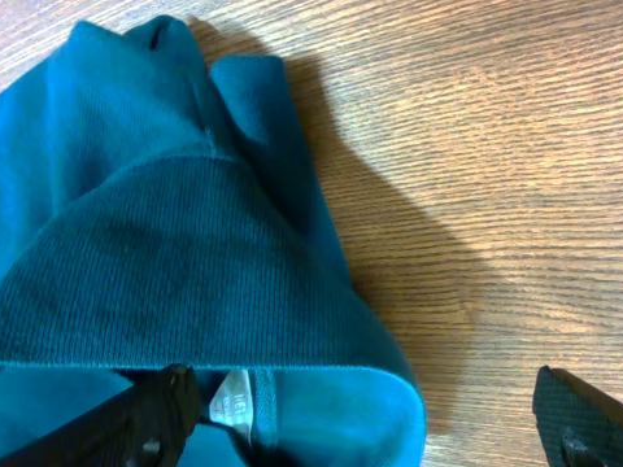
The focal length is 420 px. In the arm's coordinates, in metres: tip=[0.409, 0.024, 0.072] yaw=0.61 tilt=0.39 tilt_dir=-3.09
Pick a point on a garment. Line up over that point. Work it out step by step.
Garment: at (149, 254)
Spot straight below the gripper: (434, 276)
Error right in the picture: about -0.078 m
Error up in the picture: about 0.018 m
Picture right, in the arm's axes = (cos(yaw), sin(yaw)) = (cos(0.61), sin(0.61)) = (0.820, 0.573)
Picture up, in the arm's axes = (-sin(yaw), cos(yaw)) = (-0.573, 0.820)
Move = error right * picture right + error up * picture up = -0.078 * (0.820, 0.573) + 0.018 * (-0.573, 0.820) = (-0.074, -0.030) m
Target = tip + move = (0.409, 0.024) + (-0.074, -0.030) = (0.335, -0.006) m
Distance to move = sqrt((-0.074)^2 + (-0.030)^2) = 0.080 m
Lined up to begin with (within 0.02 m)? 0.080 >= 0.02, so no
